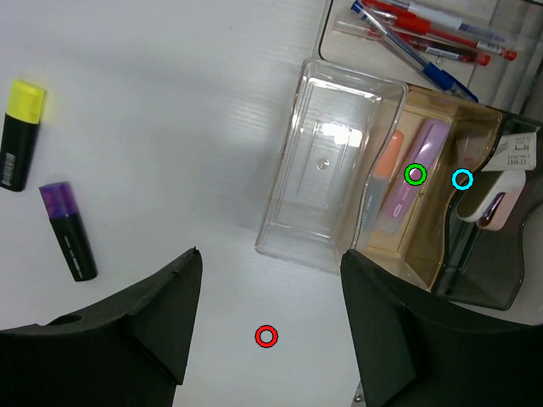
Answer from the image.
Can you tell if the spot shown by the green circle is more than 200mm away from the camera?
yes
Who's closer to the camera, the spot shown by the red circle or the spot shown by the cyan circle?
the spot shown by the cyan circle
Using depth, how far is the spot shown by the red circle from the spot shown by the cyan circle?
259mm
